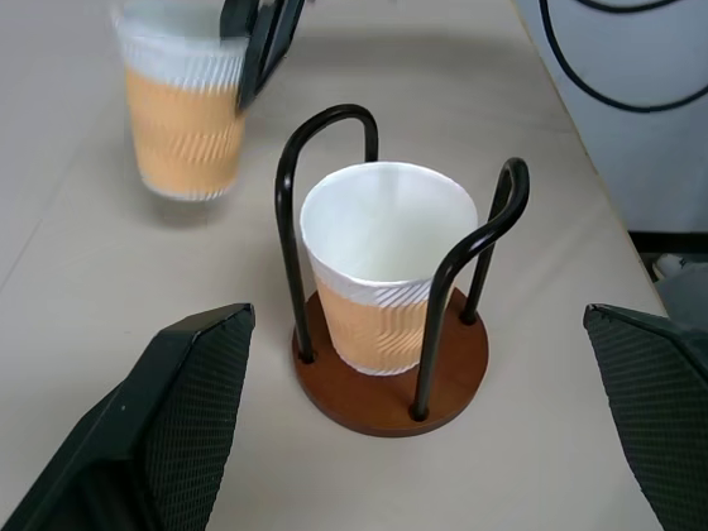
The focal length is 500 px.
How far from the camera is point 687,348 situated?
0.234ft

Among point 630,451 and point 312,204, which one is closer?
point 630,451

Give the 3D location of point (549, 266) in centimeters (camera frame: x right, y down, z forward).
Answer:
(12.4, 0.0, 31.3)

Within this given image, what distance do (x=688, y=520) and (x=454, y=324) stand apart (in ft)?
0.68

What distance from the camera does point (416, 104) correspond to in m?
0.42

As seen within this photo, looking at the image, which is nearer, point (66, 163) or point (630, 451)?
point (630, 451)

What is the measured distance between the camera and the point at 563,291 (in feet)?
0.99

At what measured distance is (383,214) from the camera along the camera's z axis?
236 millimetres

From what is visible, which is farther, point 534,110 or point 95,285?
point 534,110

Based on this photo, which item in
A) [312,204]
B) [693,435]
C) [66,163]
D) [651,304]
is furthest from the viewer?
[66,163]

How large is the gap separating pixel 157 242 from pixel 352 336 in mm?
164

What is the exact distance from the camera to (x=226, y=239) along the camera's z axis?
32.4 cm

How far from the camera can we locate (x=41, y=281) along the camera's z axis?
11.96 inches

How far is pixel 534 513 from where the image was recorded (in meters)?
0.22

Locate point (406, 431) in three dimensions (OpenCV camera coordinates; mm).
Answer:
(25, 81, 240)

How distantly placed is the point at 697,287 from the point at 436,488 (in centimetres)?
34.7

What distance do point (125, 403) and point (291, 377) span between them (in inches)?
8.02

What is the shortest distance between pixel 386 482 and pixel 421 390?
4.9 cm

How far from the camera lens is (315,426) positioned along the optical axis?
248 mm

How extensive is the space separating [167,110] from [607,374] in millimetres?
238

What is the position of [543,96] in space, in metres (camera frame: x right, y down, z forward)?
(0.165, -0.147, 0.434)

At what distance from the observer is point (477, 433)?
24.6cm

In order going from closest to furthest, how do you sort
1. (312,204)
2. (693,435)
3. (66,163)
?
1. (693,435)
2. (312,204)
3. (66,163)
